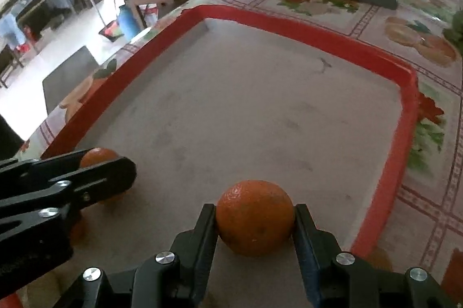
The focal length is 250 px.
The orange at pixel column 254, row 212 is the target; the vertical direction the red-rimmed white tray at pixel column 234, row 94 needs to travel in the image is down.
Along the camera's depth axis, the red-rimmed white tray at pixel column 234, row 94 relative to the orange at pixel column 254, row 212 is farther.
